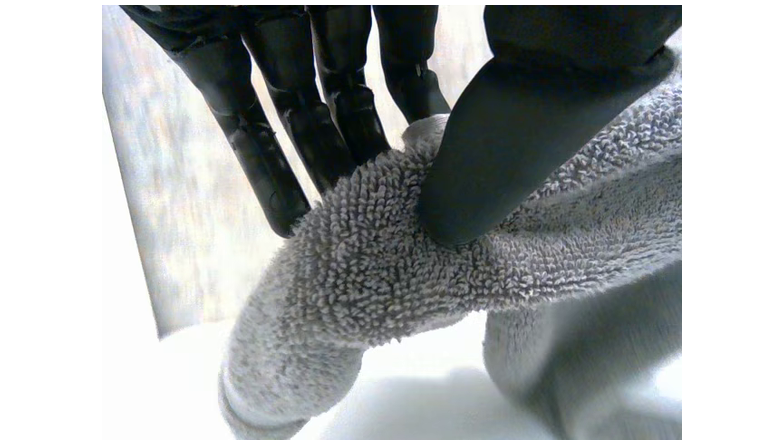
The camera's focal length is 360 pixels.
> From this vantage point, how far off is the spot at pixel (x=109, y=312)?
54.8 cm
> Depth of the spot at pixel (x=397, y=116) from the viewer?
68.0 cm
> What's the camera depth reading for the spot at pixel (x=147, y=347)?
62.6 cm
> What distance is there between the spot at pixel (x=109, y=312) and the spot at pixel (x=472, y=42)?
77.6 cm
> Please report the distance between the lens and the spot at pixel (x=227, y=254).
67.7 cm
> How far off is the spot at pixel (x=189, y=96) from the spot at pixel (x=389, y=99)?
36.2 cm
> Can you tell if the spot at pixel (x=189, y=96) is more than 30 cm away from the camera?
yep
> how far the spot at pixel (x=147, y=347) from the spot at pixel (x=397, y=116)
61.8 cm
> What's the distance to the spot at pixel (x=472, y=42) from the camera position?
67.1 cm
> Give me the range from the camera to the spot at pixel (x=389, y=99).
67.2 cm
